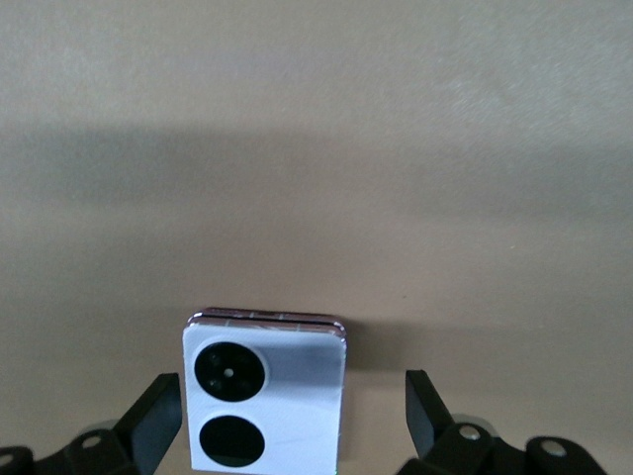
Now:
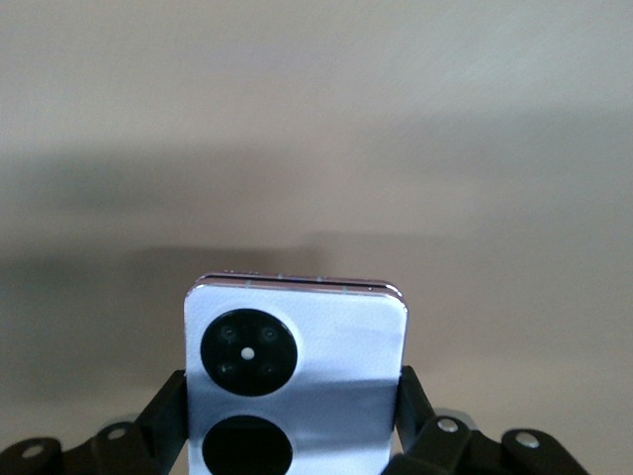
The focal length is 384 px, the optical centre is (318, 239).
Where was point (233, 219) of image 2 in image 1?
[327, 158]
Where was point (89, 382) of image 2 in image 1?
[113, 339]
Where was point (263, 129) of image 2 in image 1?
[389, 41]
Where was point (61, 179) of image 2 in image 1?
[121, 75]
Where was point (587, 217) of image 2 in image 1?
out of view
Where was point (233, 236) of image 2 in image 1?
[323, 180]
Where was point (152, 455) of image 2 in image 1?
on the gripper
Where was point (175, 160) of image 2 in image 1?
[267, 69]
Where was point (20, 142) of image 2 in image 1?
[77, 19]
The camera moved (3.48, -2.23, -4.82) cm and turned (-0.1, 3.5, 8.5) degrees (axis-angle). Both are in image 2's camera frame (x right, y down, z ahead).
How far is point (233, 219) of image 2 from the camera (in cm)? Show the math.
Same point in image 1: (327, 158)
Lens distortion: small
Without the rotation = (327, 158) rotated by (0.1, -3.5, -8.5) degrees = (291, 158)
Disparity in y = 158 - 219 = -61 px
Pixels from centre = 158 - 239 = -81 px
Depth = (focal length * move down - pixels from centre * move ahead) / disparity = (384 * (-2.23) - (-81) * (-4.82)) / (-61) = (-856.32 - 390.42) / (-61) = -1246.74 / (-61) = 20.4 cm
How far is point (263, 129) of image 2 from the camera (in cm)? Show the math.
Same point in image 1: (389, 41)
Lens distortion: small
Without the rotation = (389, 41) rotated by (0.1, -3.5, -8.5) degrees = (335, 35)
Disparity in y = 35 - 129 = -94 px
Pixels from centre = 35 - 239 = -204 px
Depth = (focal length * move down - pixels from centre * move ahead) / disparity = (384 * (-2.23) - (-204) * (-4.82)) / (-94) = (-856.32 - 983.28) / (-94) = -1839.6 / (-94) = 19.6 cm
